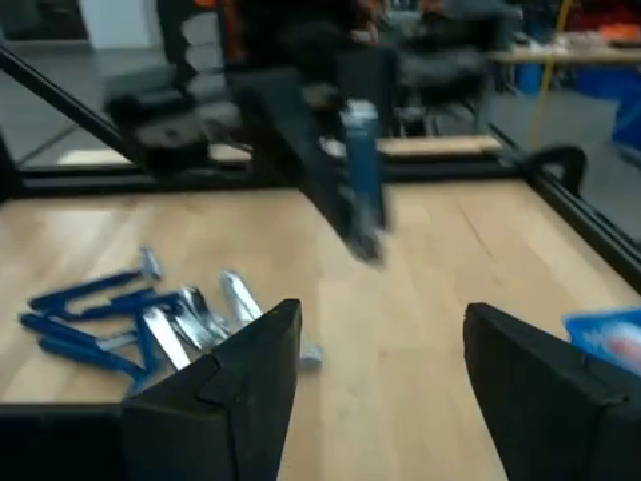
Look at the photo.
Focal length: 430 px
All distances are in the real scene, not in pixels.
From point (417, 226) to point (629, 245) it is 0.22 m.
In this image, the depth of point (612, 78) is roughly 3.51 m.
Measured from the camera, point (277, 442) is 0.08 m away.
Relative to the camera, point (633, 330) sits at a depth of 0.26 m.
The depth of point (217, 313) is 0.39 m.
